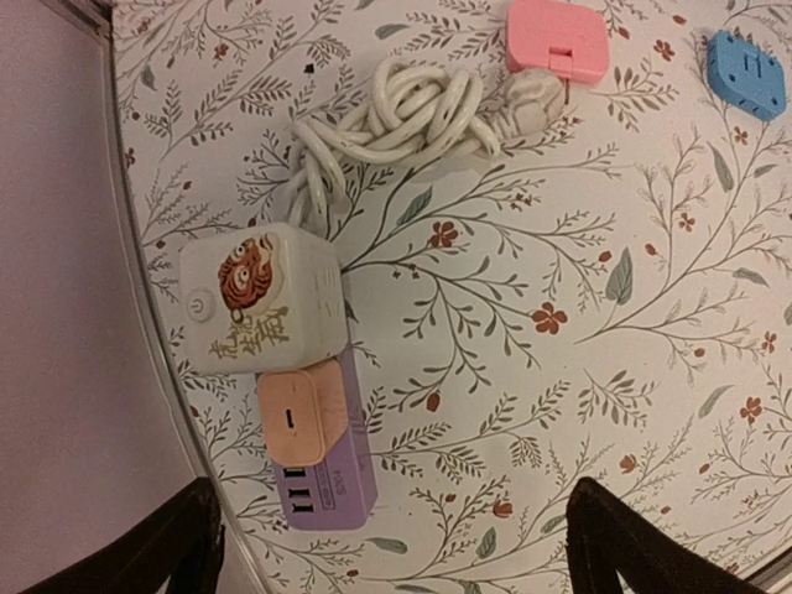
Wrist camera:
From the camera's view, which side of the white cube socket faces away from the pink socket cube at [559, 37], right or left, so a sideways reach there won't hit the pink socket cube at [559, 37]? left
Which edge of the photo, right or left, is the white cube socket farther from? right
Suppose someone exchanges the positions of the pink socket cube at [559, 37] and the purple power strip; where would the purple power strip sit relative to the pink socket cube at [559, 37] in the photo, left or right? right
